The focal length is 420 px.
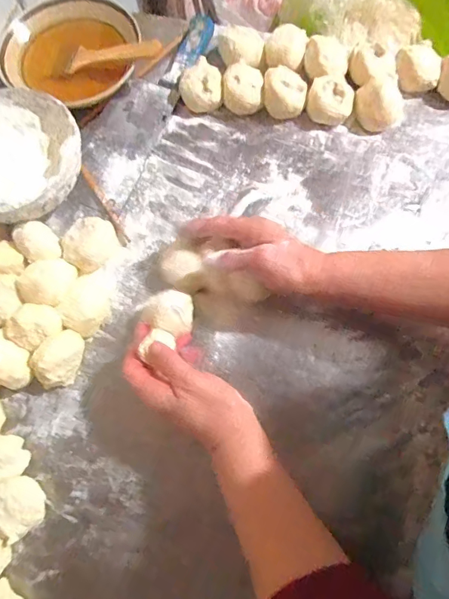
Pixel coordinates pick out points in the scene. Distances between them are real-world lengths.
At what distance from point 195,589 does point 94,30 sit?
0.625 metres

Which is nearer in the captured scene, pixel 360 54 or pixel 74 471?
pixel 74 471

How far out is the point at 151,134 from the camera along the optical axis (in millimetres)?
508

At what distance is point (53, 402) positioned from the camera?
0.434m

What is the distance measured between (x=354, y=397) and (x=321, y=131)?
310 millimetres

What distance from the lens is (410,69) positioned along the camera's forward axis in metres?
0.495

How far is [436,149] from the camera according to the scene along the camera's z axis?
0.495m

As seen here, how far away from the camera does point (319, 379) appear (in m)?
0.432

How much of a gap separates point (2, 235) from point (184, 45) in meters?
0.319

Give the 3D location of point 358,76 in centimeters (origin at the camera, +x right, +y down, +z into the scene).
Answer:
(16.1, -26.7, 50.7)

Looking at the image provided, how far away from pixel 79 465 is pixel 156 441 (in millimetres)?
77

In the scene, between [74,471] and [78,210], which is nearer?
[74,471]

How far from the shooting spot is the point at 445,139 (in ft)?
1.628

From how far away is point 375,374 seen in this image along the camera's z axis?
1.405ft

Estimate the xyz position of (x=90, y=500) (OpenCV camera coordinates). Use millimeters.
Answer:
(-130, 195, 411)

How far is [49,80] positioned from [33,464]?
434 mm

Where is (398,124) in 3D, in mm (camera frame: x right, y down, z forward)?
(208, -209, 505)

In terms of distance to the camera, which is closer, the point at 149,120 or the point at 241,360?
the point at 241,360

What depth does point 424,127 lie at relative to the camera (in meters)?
0.503

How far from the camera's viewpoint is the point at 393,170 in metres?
0.491

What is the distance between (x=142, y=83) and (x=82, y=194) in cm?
15.9
